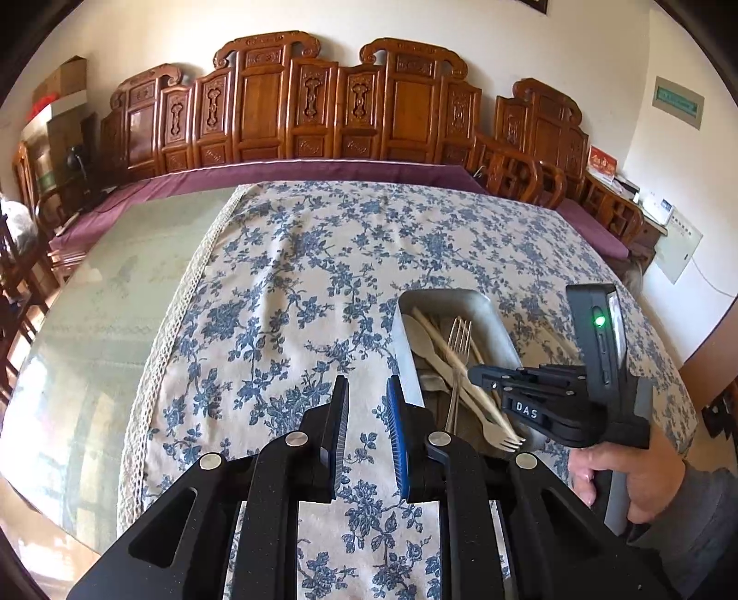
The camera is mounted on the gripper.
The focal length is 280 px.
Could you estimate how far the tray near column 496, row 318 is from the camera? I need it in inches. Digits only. 12.5
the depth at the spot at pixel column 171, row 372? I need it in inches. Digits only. 10.8
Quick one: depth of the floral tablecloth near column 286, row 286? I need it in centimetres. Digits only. 39.1
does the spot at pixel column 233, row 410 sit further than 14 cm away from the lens Yes
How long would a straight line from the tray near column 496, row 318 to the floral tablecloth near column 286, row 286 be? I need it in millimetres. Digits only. 284
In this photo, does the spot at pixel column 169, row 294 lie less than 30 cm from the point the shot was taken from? No
